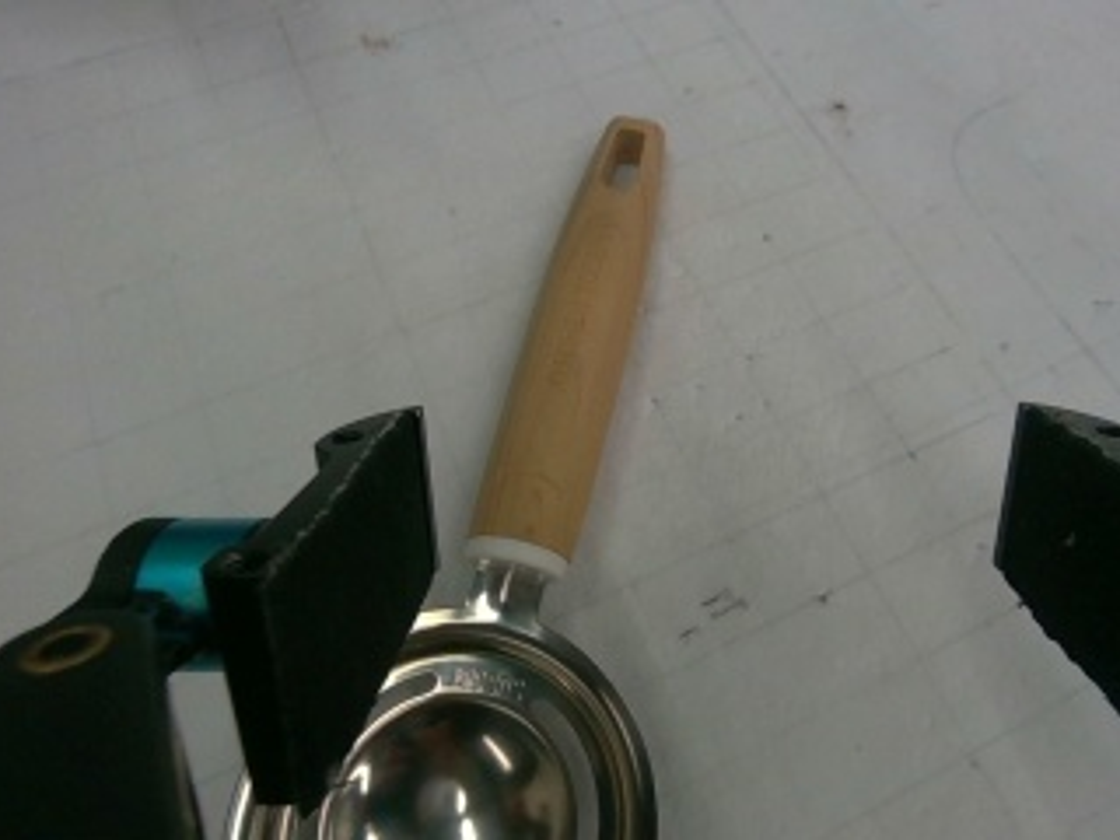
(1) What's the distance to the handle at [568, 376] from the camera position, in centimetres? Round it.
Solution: 16
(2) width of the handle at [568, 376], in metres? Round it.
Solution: 0.02
